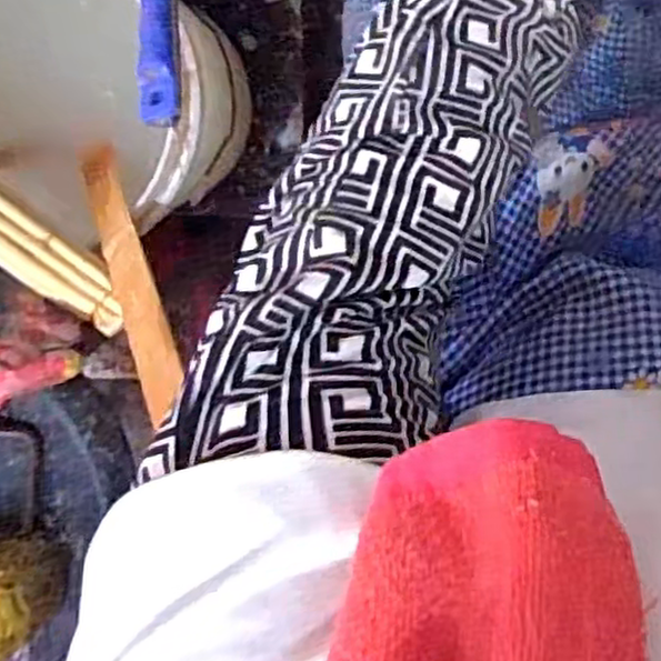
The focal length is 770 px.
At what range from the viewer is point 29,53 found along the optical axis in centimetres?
72.0

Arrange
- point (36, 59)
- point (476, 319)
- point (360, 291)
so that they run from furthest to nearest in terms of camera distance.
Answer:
1. point (36, 59)
2. point (476, 319)
3. point (360, 291)

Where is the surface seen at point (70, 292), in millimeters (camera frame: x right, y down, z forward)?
(-178, -32, 586)

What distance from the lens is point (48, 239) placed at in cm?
58.5

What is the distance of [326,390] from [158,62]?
0.258 m

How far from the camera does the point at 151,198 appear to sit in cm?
61.2

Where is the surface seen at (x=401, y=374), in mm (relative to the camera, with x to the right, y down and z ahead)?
(27, 14, 275)

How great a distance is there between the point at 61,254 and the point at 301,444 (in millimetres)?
398

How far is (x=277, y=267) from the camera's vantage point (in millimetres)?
289

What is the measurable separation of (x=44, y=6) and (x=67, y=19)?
0.023 metres

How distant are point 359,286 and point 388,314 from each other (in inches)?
0.70

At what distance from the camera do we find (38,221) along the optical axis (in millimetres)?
587

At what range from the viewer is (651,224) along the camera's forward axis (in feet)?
1.352

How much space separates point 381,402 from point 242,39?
1.976 ft

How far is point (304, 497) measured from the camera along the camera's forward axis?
0.741 feet

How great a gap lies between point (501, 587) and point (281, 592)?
2.39 inches

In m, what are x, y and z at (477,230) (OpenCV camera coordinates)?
(0.062, -0.043, 0.313)

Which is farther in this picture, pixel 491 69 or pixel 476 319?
pixel 476 319

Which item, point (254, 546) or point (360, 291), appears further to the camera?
point (360, 291)

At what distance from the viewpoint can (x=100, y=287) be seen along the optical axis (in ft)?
1.921

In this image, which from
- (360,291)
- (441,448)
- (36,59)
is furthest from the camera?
(36,59)

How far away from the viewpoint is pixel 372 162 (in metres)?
0.287

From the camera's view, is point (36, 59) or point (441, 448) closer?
point (441, 448)
